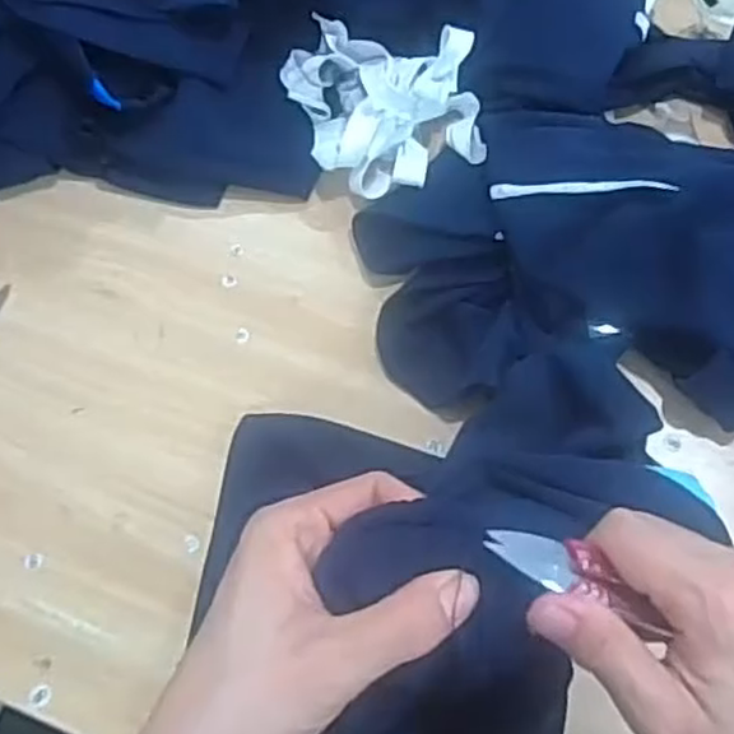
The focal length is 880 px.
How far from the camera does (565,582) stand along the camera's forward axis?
30.4 cm

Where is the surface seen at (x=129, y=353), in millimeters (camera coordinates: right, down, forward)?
(-158, -13, 622)

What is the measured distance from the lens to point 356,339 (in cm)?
61.7

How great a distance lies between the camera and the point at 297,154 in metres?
0.651

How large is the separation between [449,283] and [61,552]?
0.970 feet

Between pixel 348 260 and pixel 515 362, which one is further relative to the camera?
pixel 348 260

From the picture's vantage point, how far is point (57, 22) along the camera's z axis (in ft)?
2.018

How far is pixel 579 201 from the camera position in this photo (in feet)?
1.899

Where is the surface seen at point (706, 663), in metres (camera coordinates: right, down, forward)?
(0.111, 0.094, 0.288)

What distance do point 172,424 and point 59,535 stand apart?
9.1 centimetres

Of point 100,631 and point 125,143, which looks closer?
point 100,631

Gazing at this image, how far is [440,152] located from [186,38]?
0.205m

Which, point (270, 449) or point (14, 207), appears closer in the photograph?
point (270, 449)

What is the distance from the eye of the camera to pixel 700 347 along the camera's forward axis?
0.535 meters

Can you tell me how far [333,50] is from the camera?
63.3 centimetres

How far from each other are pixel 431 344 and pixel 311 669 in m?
0.341

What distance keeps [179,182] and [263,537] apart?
0.420 m

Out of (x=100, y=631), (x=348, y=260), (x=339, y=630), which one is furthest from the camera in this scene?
(x=348, y=260)

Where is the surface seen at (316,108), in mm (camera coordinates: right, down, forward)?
(-36, -195, 644)

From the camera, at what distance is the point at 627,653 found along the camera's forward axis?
0.296 meters

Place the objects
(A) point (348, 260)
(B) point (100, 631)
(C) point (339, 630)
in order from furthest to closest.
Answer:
(A) point (348, 260)
(B) point (100, 631)
(C) point (339, 630)

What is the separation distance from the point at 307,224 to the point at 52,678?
32.5 cm

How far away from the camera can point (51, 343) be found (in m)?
0.626
